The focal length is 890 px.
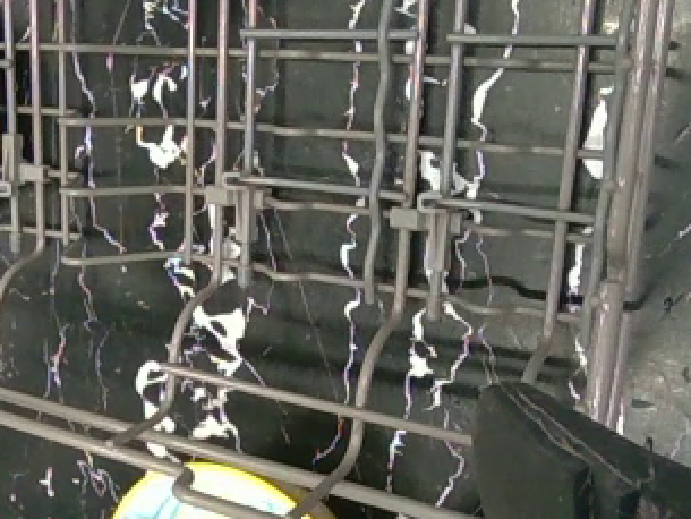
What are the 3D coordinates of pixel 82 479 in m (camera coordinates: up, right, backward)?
(-0.114, -0.136, -0.448)

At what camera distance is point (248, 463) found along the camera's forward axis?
1.204 ft

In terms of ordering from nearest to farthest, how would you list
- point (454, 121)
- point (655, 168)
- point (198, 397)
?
point (655, 168) → point (454, 121) → point (198, 397)

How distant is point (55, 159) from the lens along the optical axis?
0.41 meters

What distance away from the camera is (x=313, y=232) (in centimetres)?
37.0

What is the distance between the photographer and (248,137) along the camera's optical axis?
360mm

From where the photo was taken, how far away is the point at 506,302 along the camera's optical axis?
0.34 meters

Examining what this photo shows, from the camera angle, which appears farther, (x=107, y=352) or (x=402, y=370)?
(x=107, y=352)

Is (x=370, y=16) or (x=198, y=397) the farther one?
(x=198, y=397)

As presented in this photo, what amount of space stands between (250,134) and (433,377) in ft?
0.40

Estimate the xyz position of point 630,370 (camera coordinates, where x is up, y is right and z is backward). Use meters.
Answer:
(-0.040, 0.102, -0.329)

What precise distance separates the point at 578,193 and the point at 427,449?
0.394 feet

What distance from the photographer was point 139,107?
39.2 centimetres

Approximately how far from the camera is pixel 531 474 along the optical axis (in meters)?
0.12

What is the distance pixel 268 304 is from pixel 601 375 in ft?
0.48

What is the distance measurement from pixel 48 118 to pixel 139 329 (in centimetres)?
10.8

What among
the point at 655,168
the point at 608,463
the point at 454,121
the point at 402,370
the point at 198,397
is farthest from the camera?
the point at 198,397

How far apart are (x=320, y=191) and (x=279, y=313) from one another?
0.187ft

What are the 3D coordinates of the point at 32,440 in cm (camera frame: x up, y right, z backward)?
(-9.6, -16.6, -45.8)

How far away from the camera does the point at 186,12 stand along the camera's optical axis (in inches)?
14.70

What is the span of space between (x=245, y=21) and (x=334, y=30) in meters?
0.04

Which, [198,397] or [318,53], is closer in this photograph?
[318,53]

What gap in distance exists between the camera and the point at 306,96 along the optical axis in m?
0.36
